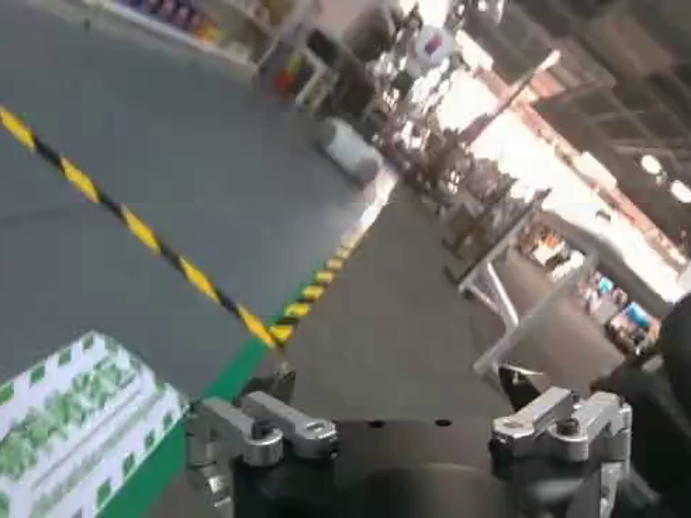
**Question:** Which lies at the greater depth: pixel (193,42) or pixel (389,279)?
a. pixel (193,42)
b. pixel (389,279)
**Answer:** a

